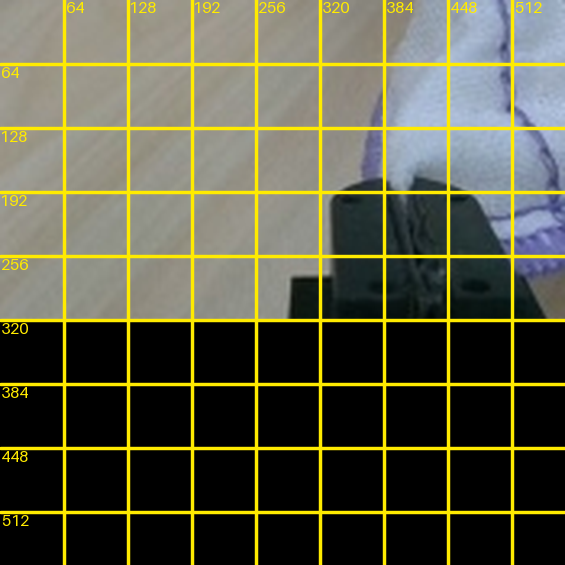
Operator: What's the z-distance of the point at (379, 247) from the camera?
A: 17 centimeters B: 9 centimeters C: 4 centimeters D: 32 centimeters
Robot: B
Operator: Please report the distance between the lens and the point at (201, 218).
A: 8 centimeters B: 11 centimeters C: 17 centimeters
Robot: C
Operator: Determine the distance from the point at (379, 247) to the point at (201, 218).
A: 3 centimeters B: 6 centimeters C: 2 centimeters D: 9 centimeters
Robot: D
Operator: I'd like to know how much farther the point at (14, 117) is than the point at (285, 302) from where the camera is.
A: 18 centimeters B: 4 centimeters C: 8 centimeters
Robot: B
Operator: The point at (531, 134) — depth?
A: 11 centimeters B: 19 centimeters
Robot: A
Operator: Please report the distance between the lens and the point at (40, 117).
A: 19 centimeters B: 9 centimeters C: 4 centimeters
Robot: A
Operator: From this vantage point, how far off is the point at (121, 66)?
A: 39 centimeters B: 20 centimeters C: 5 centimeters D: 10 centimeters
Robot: B
